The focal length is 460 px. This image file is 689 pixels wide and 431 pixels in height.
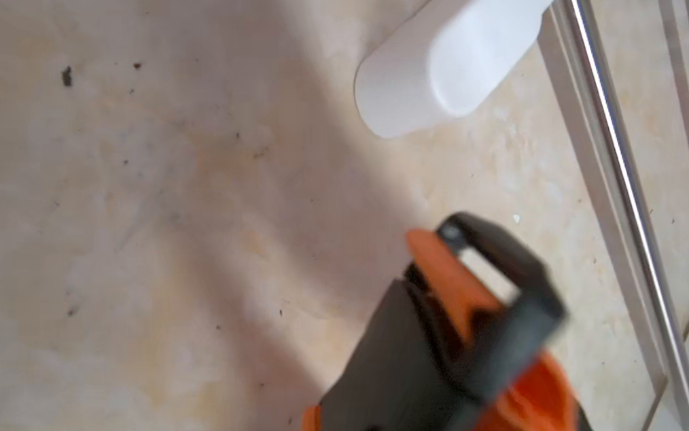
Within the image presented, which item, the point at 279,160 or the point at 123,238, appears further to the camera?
the point at 279,160

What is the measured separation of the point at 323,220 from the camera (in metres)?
0.193

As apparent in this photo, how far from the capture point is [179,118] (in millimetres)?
158

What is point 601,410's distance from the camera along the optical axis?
1.125 ft

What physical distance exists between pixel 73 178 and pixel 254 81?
70mm

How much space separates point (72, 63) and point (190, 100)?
0.036 meters

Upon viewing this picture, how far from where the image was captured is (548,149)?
294mm

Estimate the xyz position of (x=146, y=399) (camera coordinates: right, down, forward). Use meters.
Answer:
(-0.067, 0.059, 0.148)

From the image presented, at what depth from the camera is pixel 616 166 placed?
0.904 ft

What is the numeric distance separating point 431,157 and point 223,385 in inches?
5.45

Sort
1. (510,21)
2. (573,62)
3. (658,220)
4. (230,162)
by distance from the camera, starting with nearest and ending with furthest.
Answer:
(230,162) → (510,21) → (573,62) → (658,220)

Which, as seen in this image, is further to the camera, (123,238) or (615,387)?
(615,387)

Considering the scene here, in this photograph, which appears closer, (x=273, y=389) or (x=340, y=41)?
(x=273, y=389)

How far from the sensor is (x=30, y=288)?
0.130 m

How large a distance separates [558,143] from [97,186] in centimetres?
26.7

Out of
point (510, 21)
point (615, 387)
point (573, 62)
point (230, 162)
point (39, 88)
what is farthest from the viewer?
point (615, 387)

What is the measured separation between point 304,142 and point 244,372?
88 mm

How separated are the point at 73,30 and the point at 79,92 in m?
0.016

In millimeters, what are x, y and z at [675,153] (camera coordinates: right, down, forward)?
(286, -48, 414)

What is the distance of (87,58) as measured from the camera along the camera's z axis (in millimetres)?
142

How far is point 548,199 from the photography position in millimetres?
296

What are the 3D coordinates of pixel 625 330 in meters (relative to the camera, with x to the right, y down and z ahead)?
(0.223, 0.087, 0.365)

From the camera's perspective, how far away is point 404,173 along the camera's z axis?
0.721 ft
